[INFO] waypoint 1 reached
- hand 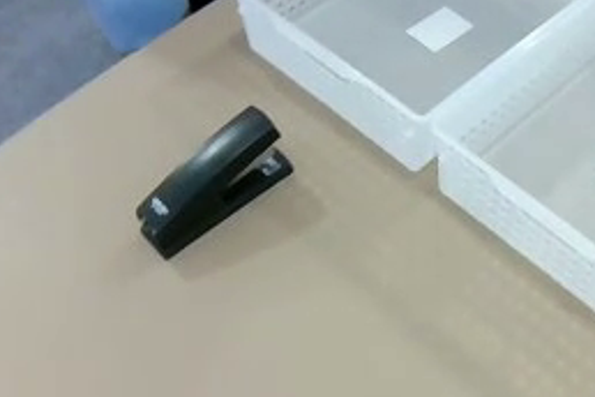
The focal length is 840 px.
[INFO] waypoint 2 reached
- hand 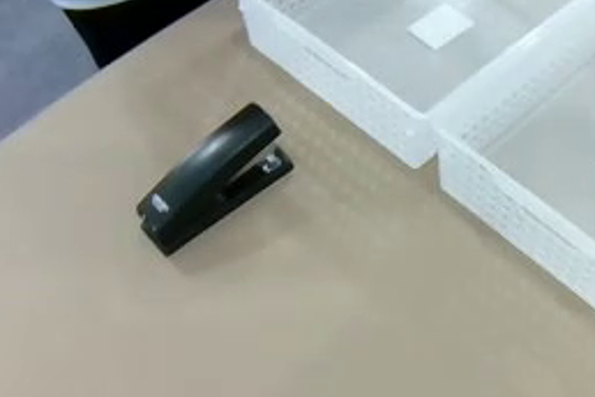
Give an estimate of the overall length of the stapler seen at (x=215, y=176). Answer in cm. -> About 11.5 cm.
